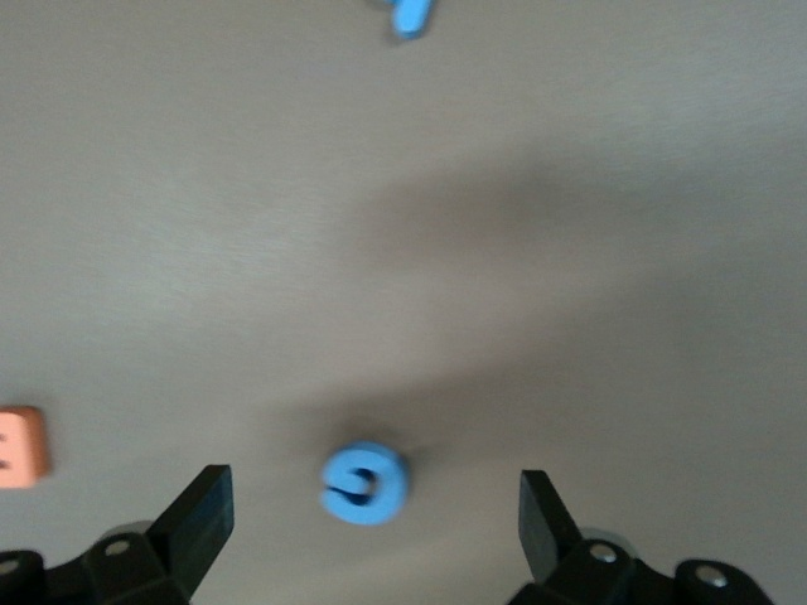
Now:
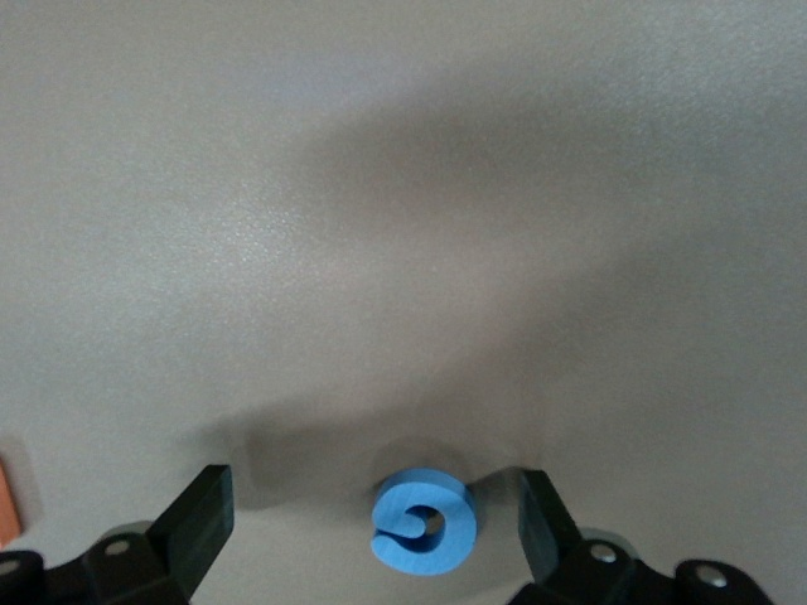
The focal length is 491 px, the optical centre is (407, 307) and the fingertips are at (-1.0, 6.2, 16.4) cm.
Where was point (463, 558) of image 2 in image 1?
[394, 513]
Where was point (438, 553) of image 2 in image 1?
[374, 508]
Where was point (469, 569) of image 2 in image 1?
[401, 522]
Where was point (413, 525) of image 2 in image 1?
[356, 483]
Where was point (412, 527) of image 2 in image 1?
[355, 485]
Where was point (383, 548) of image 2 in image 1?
[329, 500]
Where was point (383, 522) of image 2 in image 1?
[331, 479]
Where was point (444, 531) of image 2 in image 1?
[381, 490]
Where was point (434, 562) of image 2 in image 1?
[370, 514]
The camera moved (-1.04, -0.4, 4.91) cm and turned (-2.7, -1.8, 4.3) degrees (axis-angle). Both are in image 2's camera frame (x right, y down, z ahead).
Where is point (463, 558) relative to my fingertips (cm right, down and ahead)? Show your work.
Match in image 1: (394, 513)
Lens distortion: small
Without the rotation = (394, 513) rotated by (2.7, 1.8, -4.3) degrees = (424, 486)
Shift in y = 486 - 558 = -72 px
Pixels from centre = 486 - 307 = 179 px
Depth = (focal length * move down - pixels from centre * move ahead) / shift = (491 * (-0.4) - 179 * 4.91) / (-72) = (-196.4 - 878.89) / (-72) = -1075.29 / (-72) = 14.9 cm
Right of the camera = (x - centre x) * depth / focal length = (463 - 407) * 14.9 / 491 = 1.7 cm
Down from the camera = (y - centre y) * depth / focal length = (558 - 307) * 14.9 / 491 = 7.6 cm
From the fingertips = (right, down, depth) - fingertips = (1.7, 7.6, 14.9) - (-1.0, 6.2, 16.4) = (2.7, 1.4, -1.5) cm
Between the fingers? maybe
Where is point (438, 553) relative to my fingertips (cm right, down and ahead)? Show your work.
Match in image 1: (374, 508)
Lens distortion: small
Without the rotation = (374, 508) rotated by (2.7, 1.8, -4.3) degrees = (404, 483)
Shift in y = 483 - 553 = -70 px
Pixels from centre = 483 - 307 = 176 px
Depth = (focal length * move down - pixels from centre * move ahead) / shift = (491 * (-0.4) - 176 * 4.91) / (-70) = (-196.4 - 864.16) / (-70) = -1060.56 / (-70) = 15.2 cm
Right of the camera = (x - centre x) * depth / focal length = (438 - 407) * 15.2 / 491 = 1.0 cm
Down from the camera = (y - centre y) * depth / focal length = (553 - 307) * 15.2 / 491 = 7.6 cm
From the fingertips = (right, down, depth) - fingertips = (1.0, 7.6, 15.2) - (-1.0, 6.2, 16.4) = (2.0, 1.4, -1.2) cm
Between the fingers? maybe
